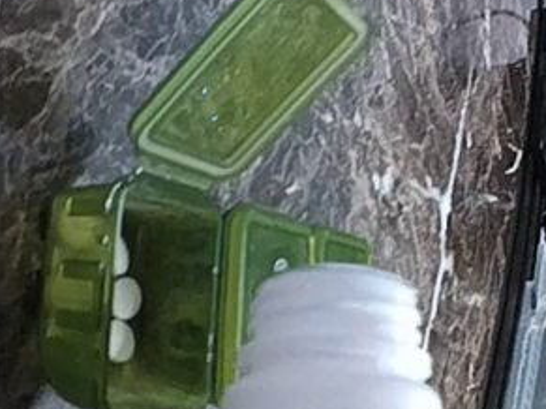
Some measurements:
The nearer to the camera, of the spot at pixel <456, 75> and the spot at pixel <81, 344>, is the spot at pixel <81, 344>.
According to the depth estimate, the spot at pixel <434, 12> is 29.5 cm from the camera.
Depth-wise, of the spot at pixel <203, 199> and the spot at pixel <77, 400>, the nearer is the spot at pixel <77, 400>.
